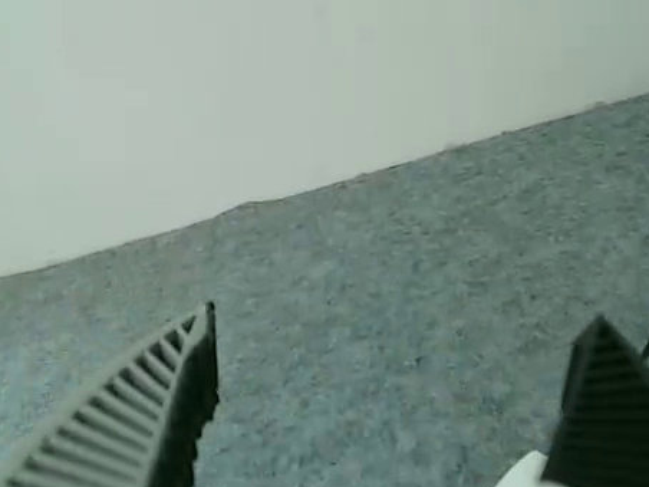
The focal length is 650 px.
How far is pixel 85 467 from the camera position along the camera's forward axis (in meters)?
0.083

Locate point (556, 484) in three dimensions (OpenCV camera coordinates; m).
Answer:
(0.029, 0.030, 0.086)

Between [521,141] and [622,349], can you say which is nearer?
[622,349]

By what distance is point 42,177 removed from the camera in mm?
549

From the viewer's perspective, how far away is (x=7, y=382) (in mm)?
473

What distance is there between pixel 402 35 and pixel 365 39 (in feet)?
0.095

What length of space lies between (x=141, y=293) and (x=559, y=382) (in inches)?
12.48

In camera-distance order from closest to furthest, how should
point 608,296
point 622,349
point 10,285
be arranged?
point 622,349
point 608,296
point 10,285

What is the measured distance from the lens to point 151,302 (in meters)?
0.501

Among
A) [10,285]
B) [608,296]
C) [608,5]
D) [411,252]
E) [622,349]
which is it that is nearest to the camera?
[622,349]

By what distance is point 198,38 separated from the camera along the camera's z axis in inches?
19.38

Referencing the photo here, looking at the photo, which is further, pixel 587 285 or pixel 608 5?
pixel 608 5

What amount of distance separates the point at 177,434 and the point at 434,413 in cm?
27.7

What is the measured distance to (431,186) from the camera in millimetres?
519

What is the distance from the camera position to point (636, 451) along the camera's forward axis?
8.8cm

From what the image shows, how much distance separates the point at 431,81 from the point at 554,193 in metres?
0.133

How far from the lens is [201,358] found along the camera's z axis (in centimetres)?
10.8

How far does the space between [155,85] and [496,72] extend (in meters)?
0.273

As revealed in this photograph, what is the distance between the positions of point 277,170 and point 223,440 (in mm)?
254

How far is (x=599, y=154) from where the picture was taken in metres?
0.489

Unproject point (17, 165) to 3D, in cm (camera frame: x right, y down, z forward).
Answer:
(-26.4, -6.7, 54.2)

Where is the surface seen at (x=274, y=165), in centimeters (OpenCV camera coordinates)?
(-4.3, -6.7, 55.6)

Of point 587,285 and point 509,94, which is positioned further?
point 509,94
